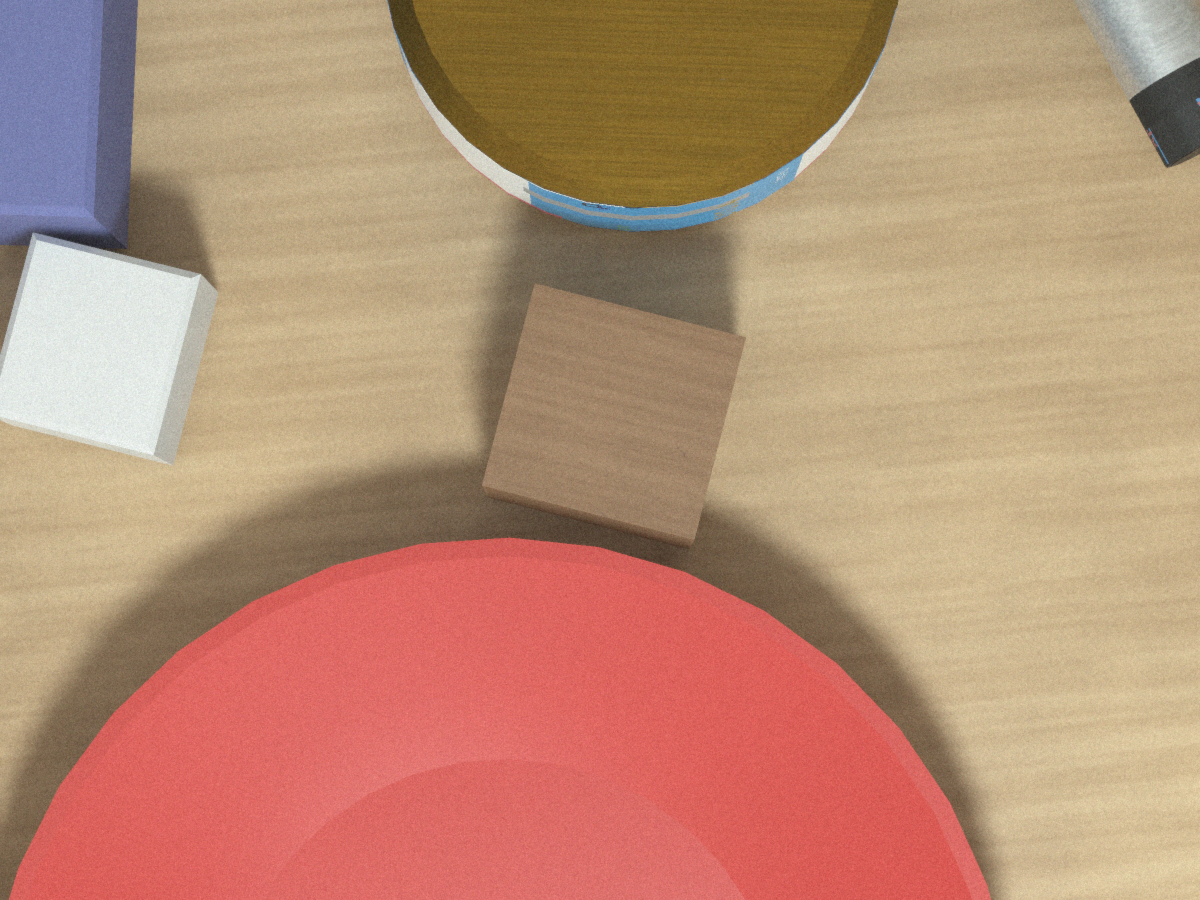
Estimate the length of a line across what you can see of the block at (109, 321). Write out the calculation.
Physical size: about 3.1 cm
Endpoints: (79, 441), (126, 256)
Size in the image = sqrt((126 - 79)^2 + (441 - 256)^2) = 191 px
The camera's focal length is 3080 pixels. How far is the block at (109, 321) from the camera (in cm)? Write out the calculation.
Depth = focal length * physical size / size in the image = 3080 * 3.1 / 191 = 50.0 cm
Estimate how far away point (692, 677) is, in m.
0.507
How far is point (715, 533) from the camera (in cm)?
52.6
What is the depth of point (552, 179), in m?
0.498
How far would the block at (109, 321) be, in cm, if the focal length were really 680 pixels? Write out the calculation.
Depth = focal length * physical size / size in the image = 680 * 3.1 / 191 = 11.0 cm
